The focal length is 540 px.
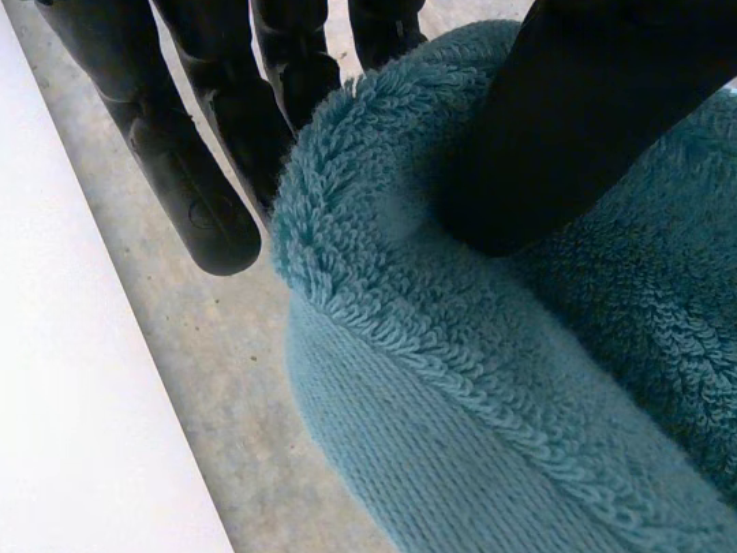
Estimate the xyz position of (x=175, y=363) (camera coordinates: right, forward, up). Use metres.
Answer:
(-0.258, 0.715, -0.116)

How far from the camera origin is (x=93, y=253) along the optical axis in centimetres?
72.1

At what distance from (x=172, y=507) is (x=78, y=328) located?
0.745 ft

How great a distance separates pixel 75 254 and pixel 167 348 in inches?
6.60

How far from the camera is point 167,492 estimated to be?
1.975ft

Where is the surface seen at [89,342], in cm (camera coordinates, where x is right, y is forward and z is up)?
(-32.0, 61.2, -7.5)

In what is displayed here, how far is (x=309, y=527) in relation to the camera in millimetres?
657

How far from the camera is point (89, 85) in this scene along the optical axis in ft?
2.679

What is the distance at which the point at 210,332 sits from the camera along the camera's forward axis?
717mm

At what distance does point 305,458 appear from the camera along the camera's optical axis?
67.2 centimetres

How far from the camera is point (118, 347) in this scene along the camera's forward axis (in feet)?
2.169

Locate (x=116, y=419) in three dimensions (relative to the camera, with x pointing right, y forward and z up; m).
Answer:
(-0.277, 0.590, -0.158)

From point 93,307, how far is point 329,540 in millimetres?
404

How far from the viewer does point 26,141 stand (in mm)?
712

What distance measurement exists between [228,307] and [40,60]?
523 millimetres

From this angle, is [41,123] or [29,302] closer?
[29,302]

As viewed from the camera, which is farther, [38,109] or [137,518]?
[38,109]

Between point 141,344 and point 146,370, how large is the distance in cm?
4.1

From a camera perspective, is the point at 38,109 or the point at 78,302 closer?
the point at 78,302

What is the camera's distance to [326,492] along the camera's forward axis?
661mm

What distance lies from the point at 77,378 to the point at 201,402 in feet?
0.575
